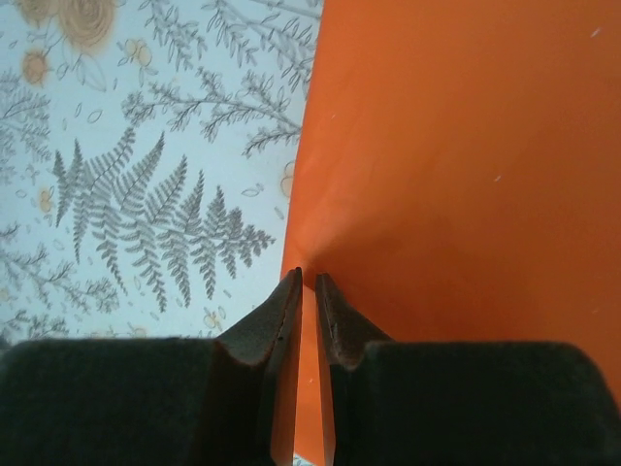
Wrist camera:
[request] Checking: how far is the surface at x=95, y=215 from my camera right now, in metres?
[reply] Its depth is about 0.230 m.
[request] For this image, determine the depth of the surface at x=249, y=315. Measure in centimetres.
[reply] It's roughly 9.8 cm from the lens.
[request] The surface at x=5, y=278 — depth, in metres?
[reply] It's roughly 0.280 m from the lens.
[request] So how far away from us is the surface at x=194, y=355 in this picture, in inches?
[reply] About 1.5 in.
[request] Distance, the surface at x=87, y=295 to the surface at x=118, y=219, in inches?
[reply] Around 2.5 in, point to point.
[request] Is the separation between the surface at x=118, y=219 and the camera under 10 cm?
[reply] No
